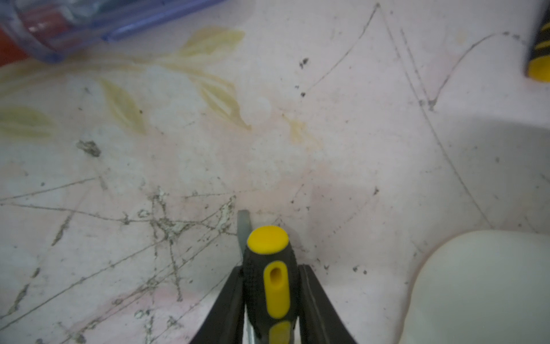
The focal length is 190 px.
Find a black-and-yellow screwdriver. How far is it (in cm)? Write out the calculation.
Pixel: (268, 246)
Endpoints: (244, 284), (299, 284)
Span in pixels = 299 − 244 = 55 px
Physical span ≈ 2.3 cm
Distance = focal length × physical span ÷ span in pixels = 190 × 2.3 ÷ 55 = 7.9 cm
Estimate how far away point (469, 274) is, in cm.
8.6
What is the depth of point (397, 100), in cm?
10.0
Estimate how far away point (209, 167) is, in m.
0.094
